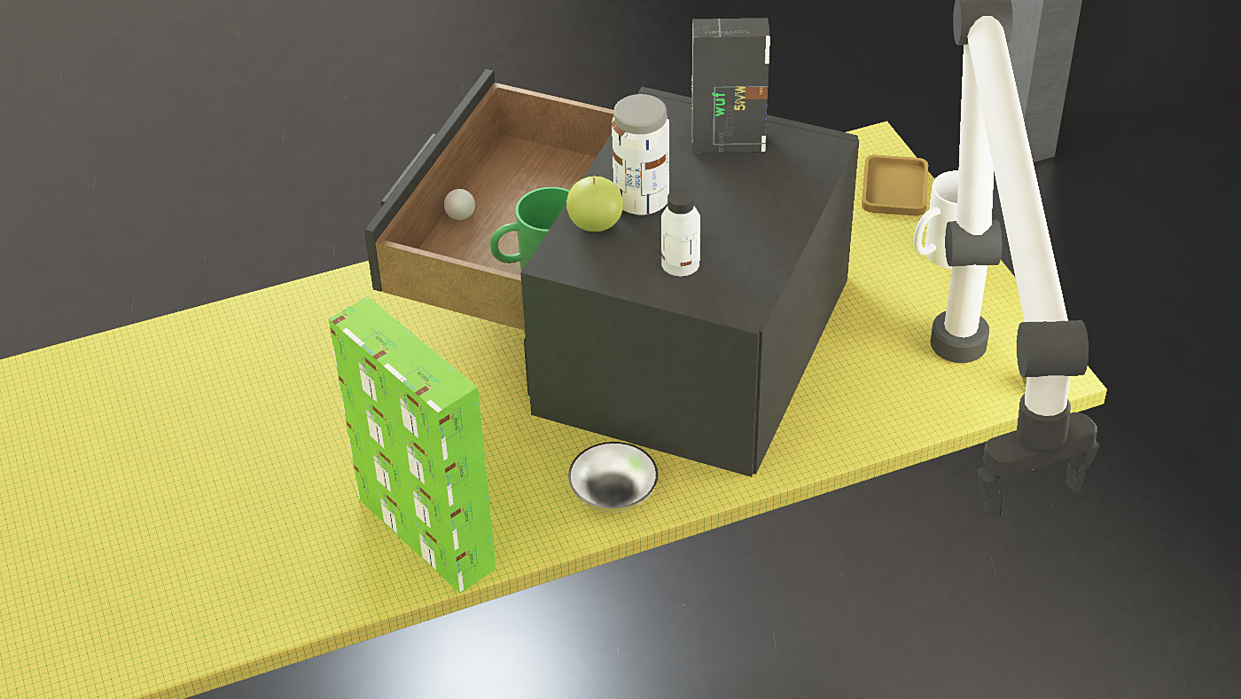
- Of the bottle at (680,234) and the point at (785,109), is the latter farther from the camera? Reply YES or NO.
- YES
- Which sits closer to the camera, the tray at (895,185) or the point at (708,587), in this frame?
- the tray at (895,185)
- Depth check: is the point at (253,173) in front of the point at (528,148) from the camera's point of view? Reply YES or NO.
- NO
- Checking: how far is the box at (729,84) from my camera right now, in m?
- about 2.31 m
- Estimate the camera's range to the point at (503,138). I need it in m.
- about 2.59 m
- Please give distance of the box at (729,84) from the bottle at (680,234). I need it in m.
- about 0.24 m
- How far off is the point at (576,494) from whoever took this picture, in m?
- about 2.26 m
